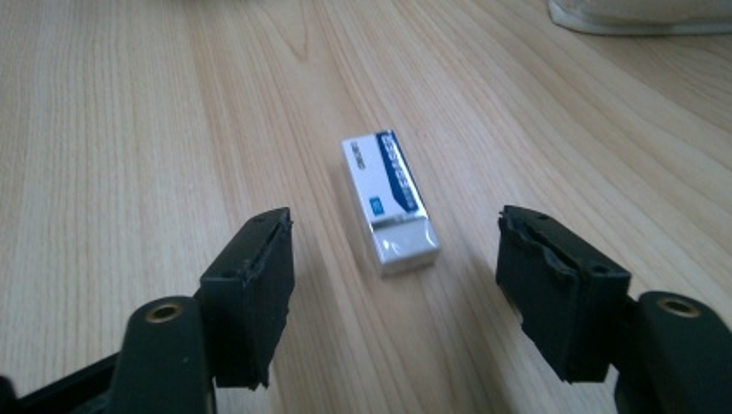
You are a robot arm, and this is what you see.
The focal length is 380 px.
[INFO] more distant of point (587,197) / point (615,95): Point (615,95)
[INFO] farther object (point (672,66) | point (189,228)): Point (672,66)
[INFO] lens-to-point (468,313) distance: 102 millimeters
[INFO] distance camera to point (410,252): 102 millimeters
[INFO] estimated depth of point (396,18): 170 millimeters
